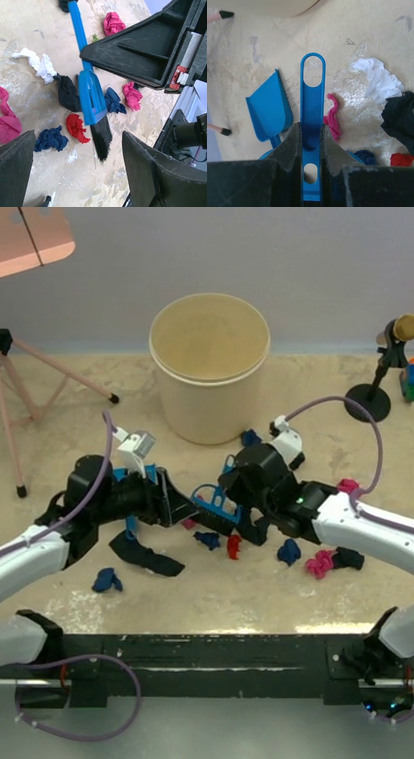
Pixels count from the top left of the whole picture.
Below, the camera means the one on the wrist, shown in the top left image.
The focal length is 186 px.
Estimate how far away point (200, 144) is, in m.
0.46
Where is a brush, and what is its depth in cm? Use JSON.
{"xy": [92, 92], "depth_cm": 16.2}
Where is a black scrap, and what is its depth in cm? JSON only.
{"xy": [67, 92], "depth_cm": 29.6}
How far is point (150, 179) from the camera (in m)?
0.08
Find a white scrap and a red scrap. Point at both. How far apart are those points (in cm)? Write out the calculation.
White scrap: at (36, 62), depth: about 28.3 cm
Red scrap: at (77, 127), depth: about 29.4 cm
Offset in the image plane: about 11.8 cm
Depth offset = 29.4 - 28.3 = 1.1 cm
Distance = sqrt(offset in the image plane^2 + depth offset^2) = sqrt(11.8^2 + 1.1^2) = 11.9 cm
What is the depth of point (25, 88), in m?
0.27
